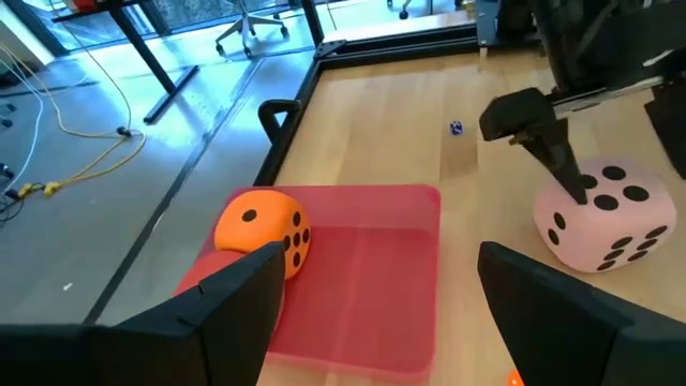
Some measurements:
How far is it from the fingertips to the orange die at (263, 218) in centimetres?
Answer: 27.3 cm
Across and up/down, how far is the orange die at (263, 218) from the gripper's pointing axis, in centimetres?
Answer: left by 9.8 cm, down by 9.0 cm
